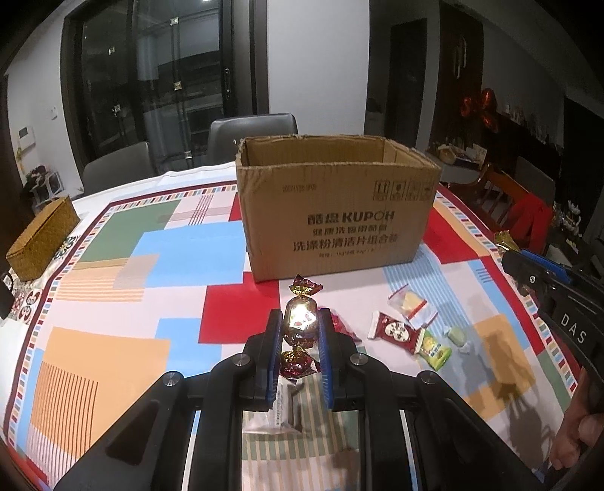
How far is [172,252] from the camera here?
34.5 cm

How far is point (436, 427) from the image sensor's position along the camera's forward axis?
0.041 metres

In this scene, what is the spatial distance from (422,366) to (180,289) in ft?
1.042

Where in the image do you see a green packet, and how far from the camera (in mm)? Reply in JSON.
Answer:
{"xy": [436, 351], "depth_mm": 206}

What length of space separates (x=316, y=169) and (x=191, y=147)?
154.3cm

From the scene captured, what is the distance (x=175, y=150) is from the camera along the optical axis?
1.354 metres

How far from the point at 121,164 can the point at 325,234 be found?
0.886 meters

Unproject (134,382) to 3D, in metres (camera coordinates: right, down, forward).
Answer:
(-0.185, 0.141, 0.184)

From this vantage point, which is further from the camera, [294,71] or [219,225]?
[294,71]

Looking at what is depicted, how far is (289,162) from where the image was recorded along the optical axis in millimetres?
337

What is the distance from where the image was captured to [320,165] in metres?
0.204

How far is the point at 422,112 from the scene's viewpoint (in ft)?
6.684

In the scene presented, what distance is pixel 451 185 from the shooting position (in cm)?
67.8

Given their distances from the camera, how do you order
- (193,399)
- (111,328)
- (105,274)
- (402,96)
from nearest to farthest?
1. (193,399)
2. (111,328)
3. (105,274)
4. (402,96)

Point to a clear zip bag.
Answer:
(412, 306)

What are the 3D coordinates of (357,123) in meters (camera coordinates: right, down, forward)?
(0.369, -0.842, 1.264)

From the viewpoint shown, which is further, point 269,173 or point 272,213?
point 272,213

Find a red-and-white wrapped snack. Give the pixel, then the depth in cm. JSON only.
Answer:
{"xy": [396, 332], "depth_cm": 22.2}

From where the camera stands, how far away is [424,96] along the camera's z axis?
1912mm

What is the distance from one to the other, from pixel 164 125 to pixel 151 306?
5.018 ft
